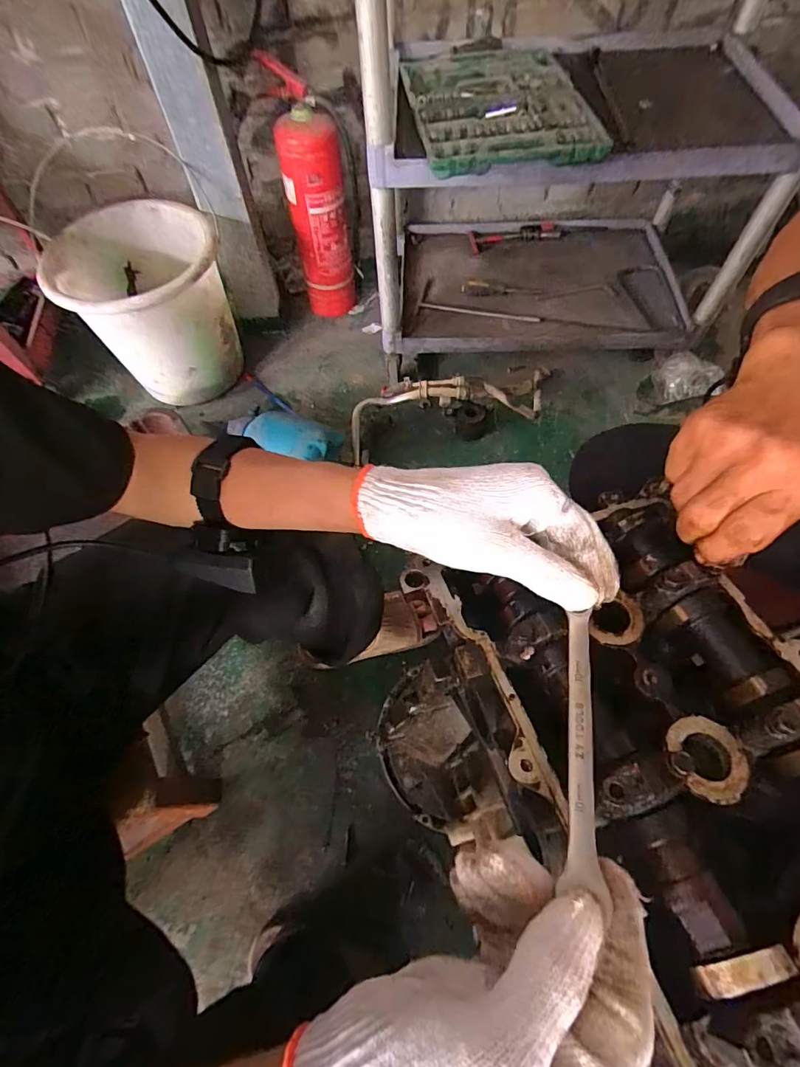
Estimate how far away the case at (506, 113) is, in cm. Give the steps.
Edge pixels: (415, 125), (592, 108)
Actual size ≈ 28.7 cm
Size in the image = √((592 − 415)² + (125 − 108)²) = 178 px
Focal length ≈ 460 px
Distance = focal length × actual size / size in the image = 460 × 28.7 / 178 = 74.2 cm
